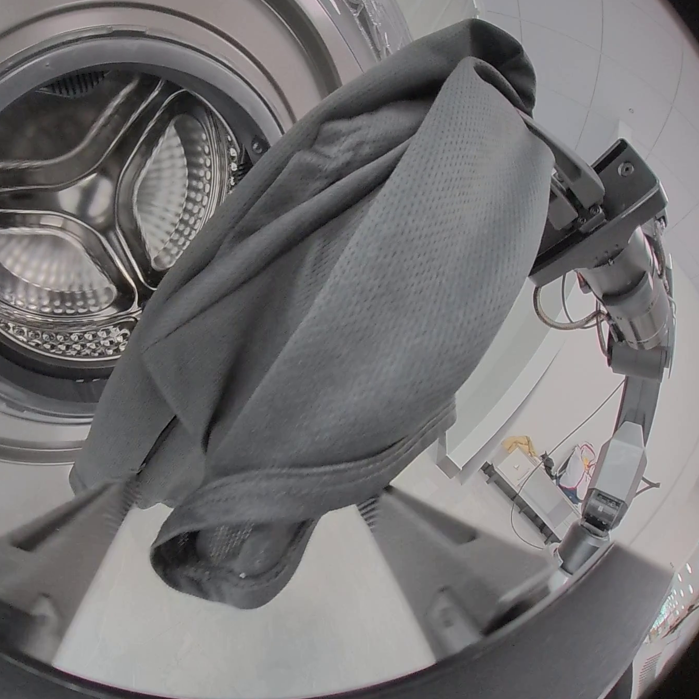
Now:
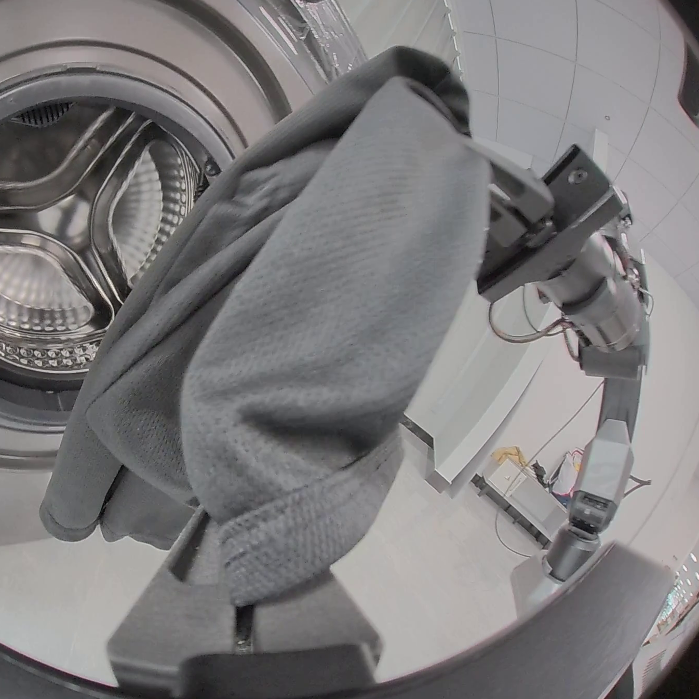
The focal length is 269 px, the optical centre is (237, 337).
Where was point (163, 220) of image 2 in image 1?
[187, 199]
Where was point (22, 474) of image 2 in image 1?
[50, 464]
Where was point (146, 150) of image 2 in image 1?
[171, 125]
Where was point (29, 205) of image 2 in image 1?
[49, 185]
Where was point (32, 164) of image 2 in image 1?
[49, 142]
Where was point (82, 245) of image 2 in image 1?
[105, 225]
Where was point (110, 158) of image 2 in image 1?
[133, 134]
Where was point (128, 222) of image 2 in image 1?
[149, 201]
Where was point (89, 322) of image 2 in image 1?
[111, 304]
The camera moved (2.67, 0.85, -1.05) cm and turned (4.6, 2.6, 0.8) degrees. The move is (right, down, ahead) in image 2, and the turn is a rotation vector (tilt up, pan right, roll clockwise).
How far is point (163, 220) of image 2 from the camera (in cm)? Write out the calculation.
Same point in image 1: (187, 199)
Lens distortion: too large to triangulate
Estimated depth ≈ 50.3 cm
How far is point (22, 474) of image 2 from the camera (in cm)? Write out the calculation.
Same point in image 1: (50, 464)
Lens distortion: too large to triangulate
Estimated depth ≈ 23.2 cm
